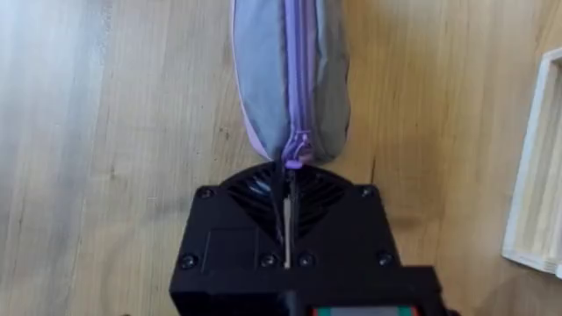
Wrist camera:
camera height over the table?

0.267 metres

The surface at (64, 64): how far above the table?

0.000 metres

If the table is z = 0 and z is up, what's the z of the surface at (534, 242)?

0.015 metres

